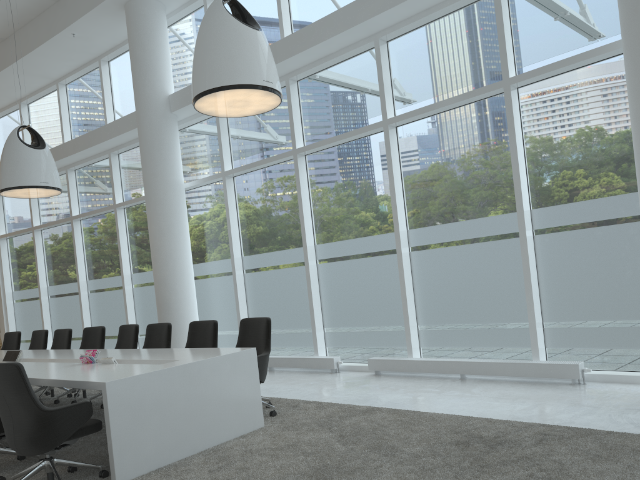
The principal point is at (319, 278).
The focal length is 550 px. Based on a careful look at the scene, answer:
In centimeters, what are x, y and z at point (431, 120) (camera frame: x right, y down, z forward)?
(135, -191, 670)

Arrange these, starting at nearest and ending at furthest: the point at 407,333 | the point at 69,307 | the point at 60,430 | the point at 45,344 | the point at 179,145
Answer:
1. the point at 60,430
2. the point at 407,333
3. the point at 45,344
4. the point at 179,145
5. the point at 69,307

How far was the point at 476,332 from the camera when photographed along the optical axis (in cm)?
650

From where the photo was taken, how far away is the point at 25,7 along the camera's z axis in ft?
32.6

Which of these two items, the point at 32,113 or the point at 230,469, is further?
the point at 32,113

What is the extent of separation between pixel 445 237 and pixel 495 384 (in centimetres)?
185

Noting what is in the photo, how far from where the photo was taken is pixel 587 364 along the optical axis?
568 cm

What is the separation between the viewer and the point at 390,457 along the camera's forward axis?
3.86 m

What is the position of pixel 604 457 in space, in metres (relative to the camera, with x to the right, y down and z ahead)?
(1.77, 1.11, 3.45)

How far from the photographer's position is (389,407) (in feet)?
17.5

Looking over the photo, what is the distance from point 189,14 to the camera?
953 cm

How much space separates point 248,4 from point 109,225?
531cm

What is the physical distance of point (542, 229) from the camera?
19.3 ft

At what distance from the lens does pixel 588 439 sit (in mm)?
3803

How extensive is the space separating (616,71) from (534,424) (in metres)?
3.49

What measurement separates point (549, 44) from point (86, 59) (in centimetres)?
904

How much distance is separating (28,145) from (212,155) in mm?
2777

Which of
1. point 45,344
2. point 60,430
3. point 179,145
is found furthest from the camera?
point 179,145

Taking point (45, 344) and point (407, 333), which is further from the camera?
point (45, 344)

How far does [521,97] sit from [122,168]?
794 cm

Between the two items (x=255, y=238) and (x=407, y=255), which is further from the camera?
(x=255, y=238)

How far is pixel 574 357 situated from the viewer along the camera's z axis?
5765 millimetres

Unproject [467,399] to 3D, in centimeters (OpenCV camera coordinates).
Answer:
(142, 116, 533)
